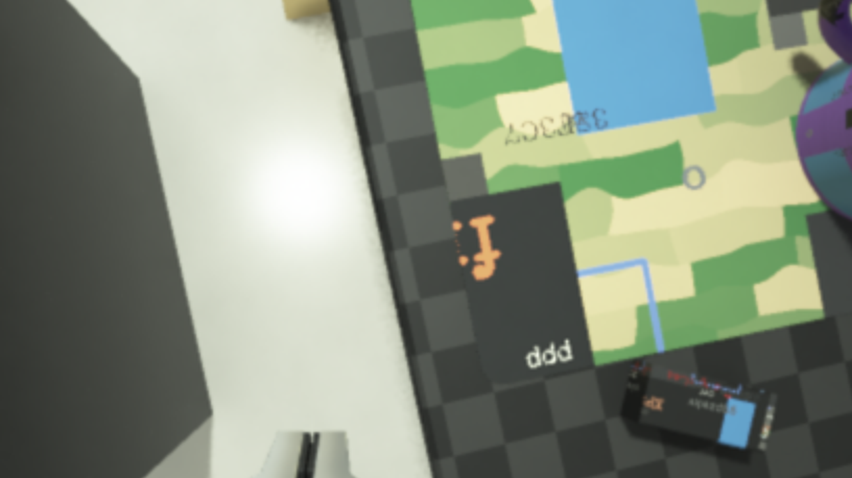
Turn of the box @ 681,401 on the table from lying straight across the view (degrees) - 14°
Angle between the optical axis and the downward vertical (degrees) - 11°
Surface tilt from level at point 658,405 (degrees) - 0°
